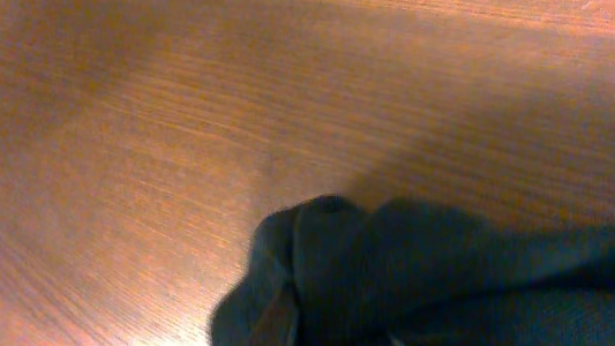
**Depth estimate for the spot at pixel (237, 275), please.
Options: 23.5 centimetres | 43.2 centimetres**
23.5 centimetres

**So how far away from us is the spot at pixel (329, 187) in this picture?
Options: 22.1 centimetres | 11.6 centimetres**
22.1 centimetres

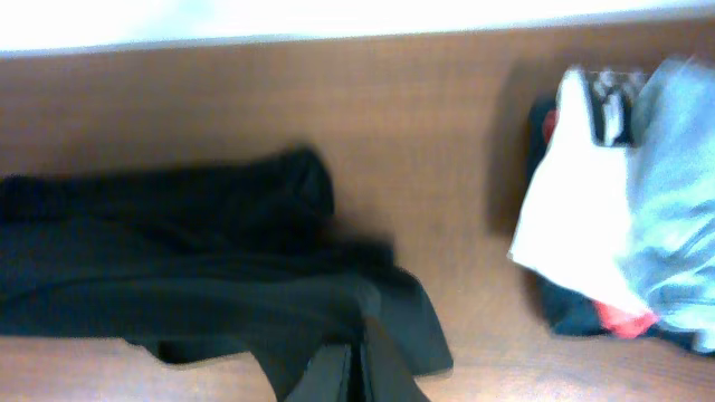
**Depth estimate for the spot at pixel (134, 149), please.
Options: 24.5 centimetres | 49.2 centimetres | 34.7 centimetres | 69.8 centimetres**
49.2 centimetres

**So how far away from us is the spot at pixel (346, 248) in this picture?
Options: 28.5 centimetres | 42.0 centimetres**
42.0 centimetres

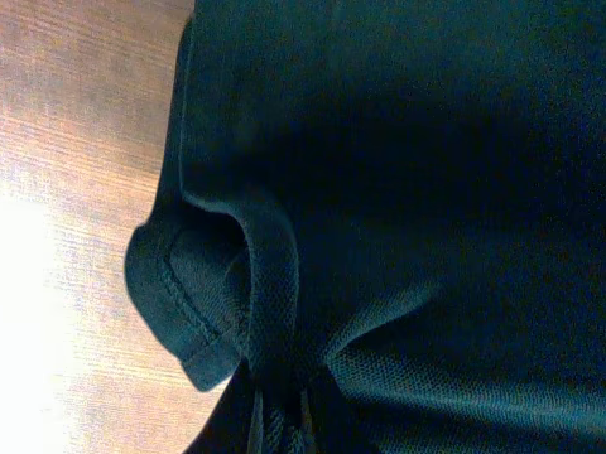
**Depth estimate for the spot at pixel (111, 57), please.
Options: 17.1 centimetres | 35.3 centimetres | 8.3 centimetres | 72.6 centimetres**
17.1 centimetres

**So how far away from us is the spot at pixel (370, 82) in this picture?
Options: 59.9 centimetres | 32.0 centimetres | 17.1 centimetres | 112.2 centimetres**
17.1 centimetres

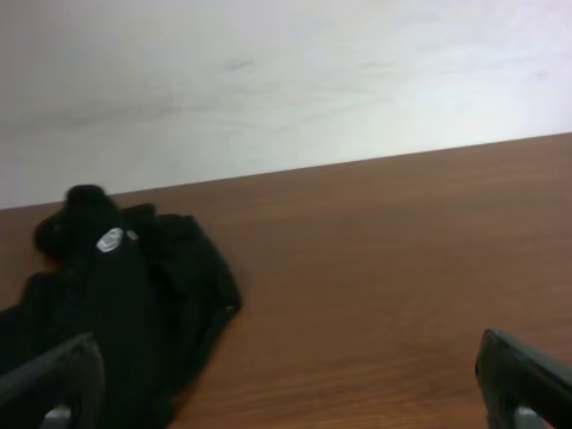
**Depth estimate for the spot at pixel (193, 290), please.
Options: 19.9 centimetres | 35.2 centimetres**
35.2 centimetres

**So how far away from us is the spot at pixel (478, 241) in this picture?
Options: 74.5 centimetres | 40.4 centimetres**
40.4 centimetres

